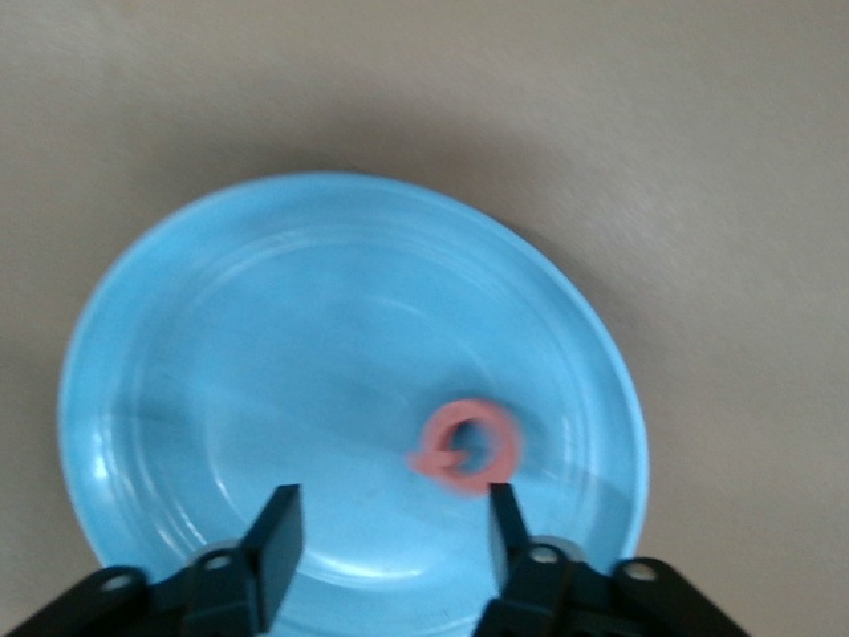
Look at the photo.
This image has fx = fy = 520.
To bring the tool in line with the blue plate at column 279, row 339, nudge it left.
Depth-wise, along the approach, the blue plate lies in front of the fingers by 2.2 cm.
